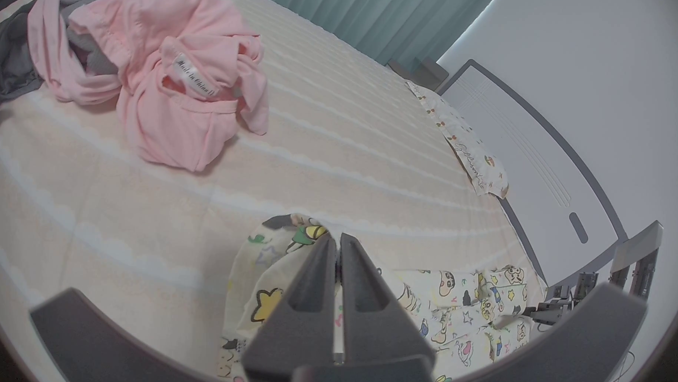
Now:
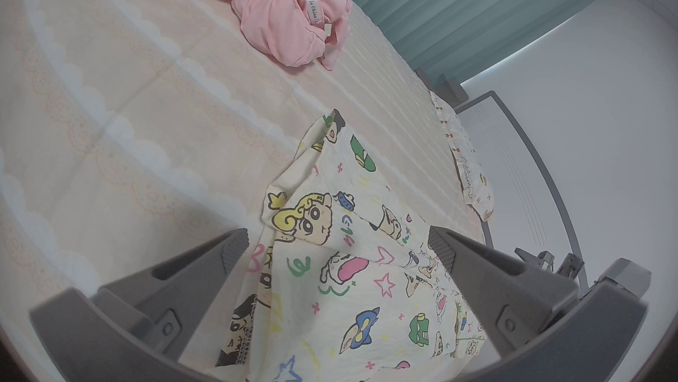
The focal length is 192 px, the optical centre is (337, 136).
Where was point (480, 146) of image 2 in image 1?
[475, 120]
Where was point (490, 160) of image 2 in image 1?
[490, 133]
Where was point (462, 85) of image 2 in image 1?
[438, 63]
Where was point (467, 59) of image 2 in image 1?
[435, 35]
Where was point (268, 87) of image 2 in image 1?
[173, 217]
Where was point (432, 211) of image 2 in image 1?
[440, 242]
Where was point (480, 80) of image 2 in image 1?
[455, 52]
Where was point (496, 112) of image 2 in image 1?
[482, 80]
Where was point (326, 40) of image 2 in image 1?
[237, 109]
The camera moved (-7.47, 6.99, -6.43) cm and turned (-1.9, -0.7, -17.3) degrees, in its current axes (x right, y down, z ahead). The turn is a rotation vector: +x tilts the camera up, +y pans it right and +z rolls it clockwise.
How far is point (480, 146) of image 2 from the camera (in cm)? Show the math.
Same point in image 1: (475, 120)
Lens distortion: too large to triangulate
Estimated depth ~ 110.6 cm
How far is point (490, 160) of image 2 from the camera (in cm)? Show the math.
Same point in image 1: (490, 133)
Lens distortion: too large to triangulate
Estimated depth ~ 100.3 cm
